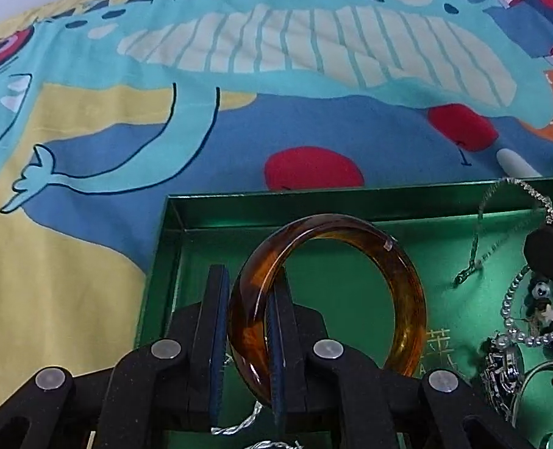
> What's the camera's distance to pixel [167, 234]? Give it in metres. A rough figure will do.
0.20 metres
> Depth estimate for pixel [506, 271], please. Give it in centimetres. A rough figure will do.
20 centimetres
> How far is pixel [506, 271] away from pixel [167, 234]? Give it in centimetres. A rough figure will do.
20 centimetres
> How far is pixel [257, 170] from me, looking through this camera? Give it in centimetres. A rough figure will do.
26 centimetres
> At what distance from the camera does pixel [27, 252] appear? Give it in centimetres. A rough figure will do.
22 centimetres
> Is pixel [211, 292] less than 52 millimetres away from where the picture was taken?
nope
